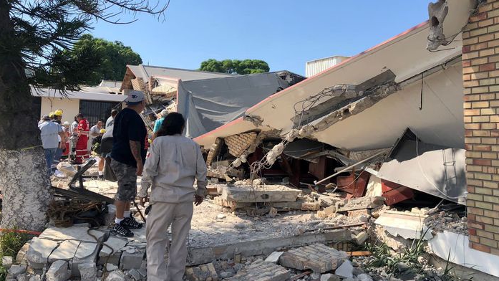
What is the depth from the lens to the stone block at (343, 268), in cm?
395.5
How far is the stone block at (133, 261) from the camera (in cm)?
391.6
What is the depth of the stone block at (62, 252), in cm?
394.3
